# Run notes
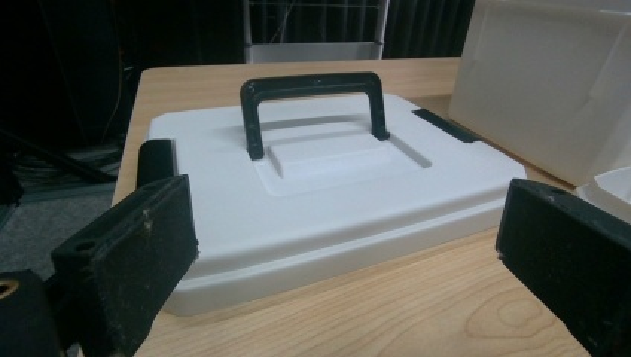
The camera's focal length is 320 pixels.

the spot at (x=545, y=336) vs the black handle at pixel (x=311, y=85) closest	the spot at (x=545, y=336)
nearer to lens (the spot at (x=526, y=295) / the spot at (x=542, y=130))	the spot at (x=526, y=295)
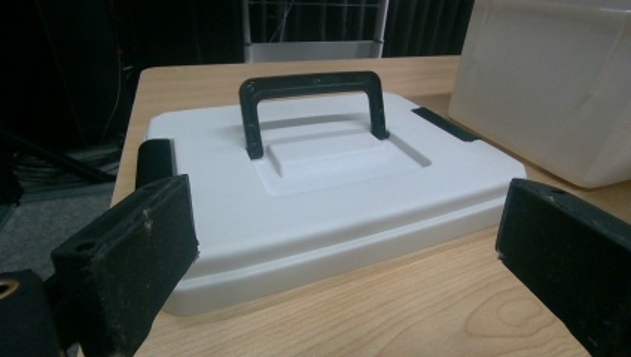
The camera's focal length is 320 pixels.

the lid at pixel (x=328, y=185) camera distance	19.4 cm
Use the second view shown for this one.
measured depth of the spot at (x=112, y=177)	139.2 cm
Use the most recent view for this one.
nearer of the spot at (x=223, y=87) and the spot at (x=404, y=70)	the spot at (x=223, y=87)
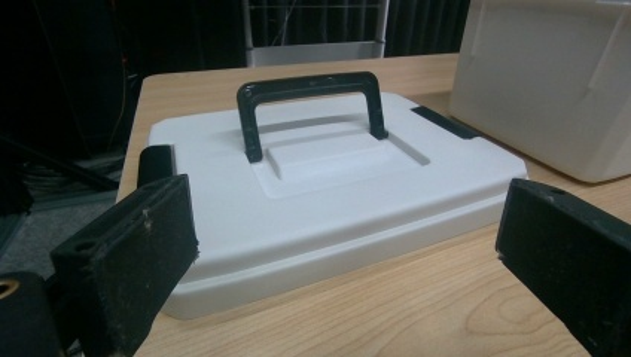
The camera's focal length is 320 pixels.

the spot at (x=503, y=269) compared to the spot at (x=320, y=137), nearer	the spot at (x=503, y=269)
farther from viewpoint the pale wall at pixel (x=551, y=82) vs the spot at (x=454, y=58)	the spot at (x=454, y=58)
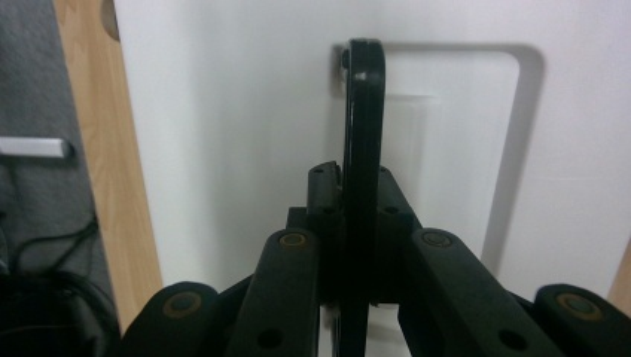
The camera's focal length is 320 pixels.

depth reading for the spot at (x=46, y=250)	136.4 cm
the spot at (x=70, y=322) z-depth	150.4 cm
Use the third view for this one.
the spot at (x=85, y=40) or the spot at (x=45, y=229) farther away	the spot at (x=85, y=40)
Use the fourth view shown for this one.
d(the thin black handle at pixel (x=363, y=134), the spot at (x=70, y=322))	196.2 cm
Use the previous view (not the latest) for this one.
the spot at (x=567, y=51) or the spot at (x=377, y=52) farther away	the spot at (x=377, y=52)
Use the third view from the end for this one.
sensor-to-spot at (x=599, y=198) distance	23.9 cm
